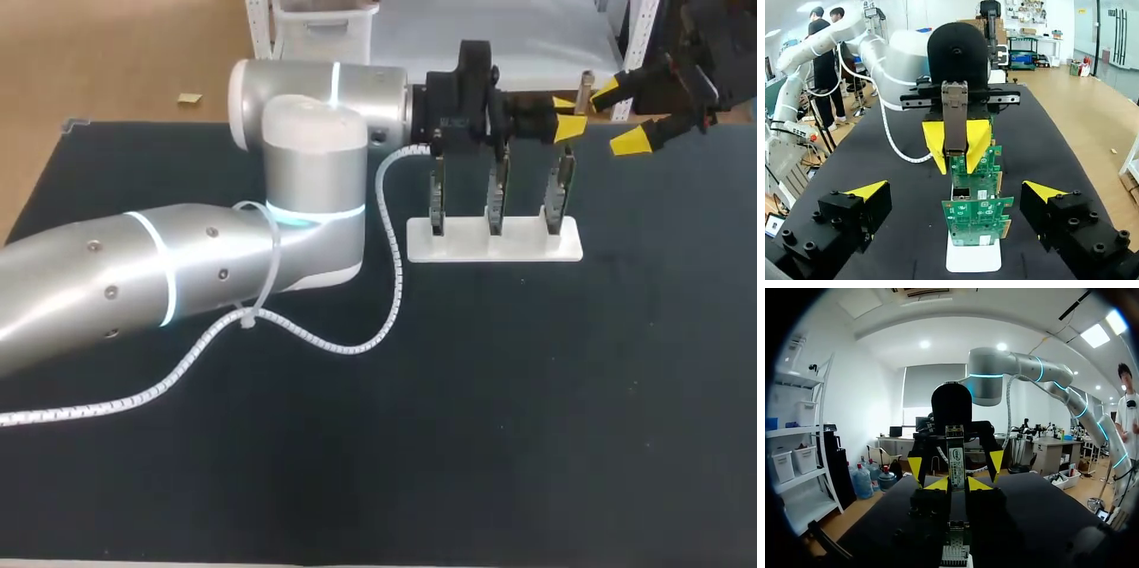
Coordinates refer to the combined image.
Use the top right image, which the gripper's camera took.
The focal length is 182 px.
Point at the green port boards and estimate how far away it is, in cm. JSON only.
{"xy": [976, 208], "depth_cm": 15.2}
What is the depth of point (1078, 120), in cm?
187.1
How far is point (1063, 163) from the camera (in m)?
0.360
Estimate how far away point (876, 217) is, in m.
0.079
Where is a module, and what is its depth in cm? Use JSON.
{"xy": [954, 117], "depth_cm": 10.4}
